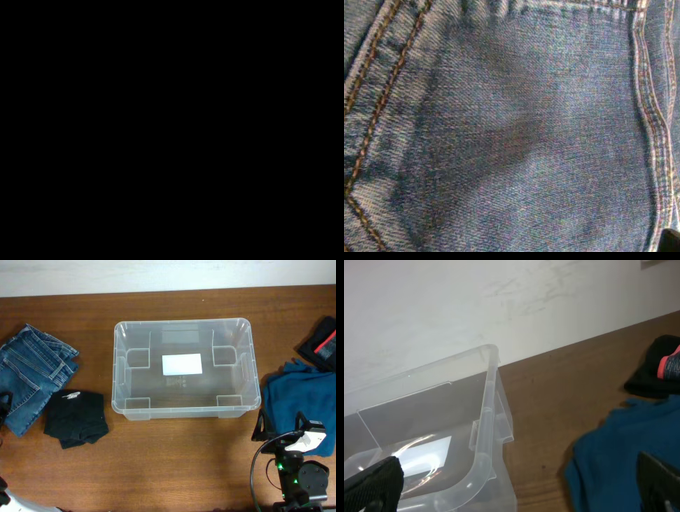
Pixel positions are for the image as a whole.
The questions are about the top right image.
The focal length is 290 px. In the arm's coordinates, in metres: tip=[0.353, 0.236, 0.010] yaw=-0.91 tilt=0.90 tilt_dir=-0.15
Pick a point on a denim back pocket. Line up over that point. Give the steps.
Denim back pocket: pixel (500, 133)
Going straight down, the gripper lands at: (505, 243)
Offset right in the picture ≈ -0.005 m
Offset up in the picture ≈ 0.037 m
Picture right, in the arm's axes = (cos(yaw), sin(yaw)) = (cos(-0.91), sin(-0.91)) = (0.614, -0.790)
Picture up, in the arm's axes = (-sin(yaw), cos(yaw)) = (0.790, 0.614)
Move = offset right * picture right + offset up * picture up = -0.005 * (0.614, -0.790) + 0.037 * (0.790, 0.614) = (0.026, 0.027) m
Goal = tip + move = (0.353, 0.236) + (0.026, 0.027) = (0.379, 0.263) m
Length of the move = sqrt(0.026^2 + 0.027^2) = 0.037 m
Lined up before moving (within 0.02 m)? 0.037 >= 0.02, so no
